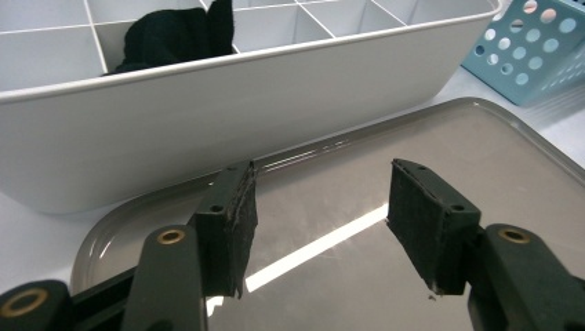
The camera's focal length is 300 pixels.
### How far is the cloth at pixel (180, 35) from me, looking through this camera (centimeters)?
I'd estimate 14.7 centimeters.

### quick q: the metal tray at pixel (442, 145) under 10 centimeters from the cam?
no

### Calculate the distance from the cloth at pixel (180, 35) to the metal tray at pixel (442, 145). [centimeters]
They're about 18.5 centimeters apart.

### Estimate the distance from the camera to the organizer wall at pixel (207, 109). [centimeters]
Depth: 12.8 centimeters.

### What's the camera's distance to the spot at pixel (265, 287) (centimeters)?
Its depth is about 13.7 centimeters.

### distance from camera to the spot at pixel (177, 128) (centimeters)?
The camera is 12.8 centimeters from the spot at pixel (177, 128).

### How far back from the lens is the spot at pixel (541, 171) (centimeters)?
The spot at pixel (541, 171) sits about 21.3 centimeters away.

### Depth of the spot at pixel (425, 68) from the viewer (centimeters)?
Estimated at 19.3 centimeters.

